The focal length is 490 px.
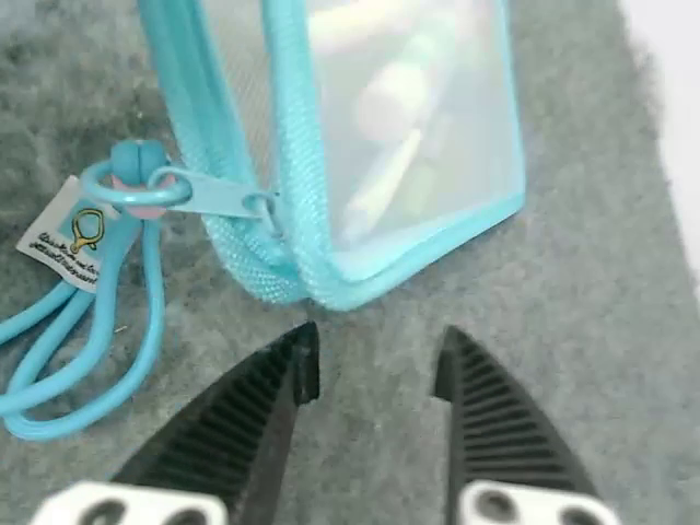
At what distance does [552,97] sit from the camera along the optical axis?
1.005ft

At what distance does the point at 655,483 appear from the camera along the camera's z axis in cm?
32.4

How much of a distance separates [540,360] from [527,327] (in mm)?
21

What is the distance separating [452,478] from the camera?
0.269 ft

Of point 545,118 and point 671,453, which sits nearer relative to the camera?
point 545,118

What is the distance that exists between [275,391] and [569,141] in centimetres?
27.5

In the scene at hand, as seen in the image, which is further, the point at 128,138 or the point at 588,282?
the point at 588,282

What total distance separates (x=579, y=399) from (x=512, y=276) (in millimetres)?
88

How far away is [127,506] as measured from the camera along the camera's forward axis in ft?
0.229

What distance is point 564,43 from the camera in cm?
31.6

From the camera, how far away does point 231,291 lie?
0.194m

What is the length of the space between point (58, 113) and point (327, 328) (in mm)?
127

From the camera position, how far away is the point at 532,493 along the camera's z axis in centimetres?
7.5

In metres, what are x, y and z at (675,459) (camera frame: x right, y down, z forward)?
(0.216, 0.135, 0.339)

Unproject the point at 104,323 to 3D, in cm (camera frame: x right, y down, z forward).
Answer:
(-8.1, 1.9, 15.8)

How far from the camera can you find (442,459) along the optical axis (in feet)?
0.781

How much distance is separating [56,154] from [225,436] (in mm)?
129

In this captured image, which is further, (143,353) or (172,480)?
(143,353)

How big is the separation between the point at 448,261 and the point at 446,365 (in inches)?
5.46

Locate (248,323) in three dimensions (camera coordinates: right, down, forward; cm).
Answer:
(-4.5, 2.4, 19.6)

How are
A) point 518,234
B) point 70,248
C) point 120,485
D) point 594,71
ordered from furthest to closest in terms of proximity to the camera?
point 594,71
point 518,234
point 70,248
point 120,485

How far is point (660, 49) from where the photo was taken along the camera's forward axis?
341mm

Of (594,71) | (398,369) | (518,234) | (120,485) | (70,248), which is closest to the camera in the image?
(120,485)
